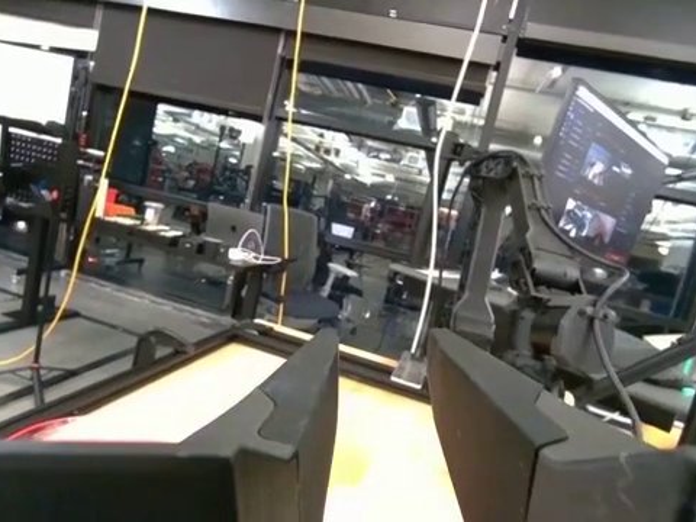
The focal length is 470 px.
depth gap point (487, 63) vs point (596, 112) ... 1914 millimetres
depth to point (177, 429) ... 495 millimetres
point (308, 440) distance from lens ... 63 millimetres
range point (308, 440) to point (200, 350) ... 679 millimetres
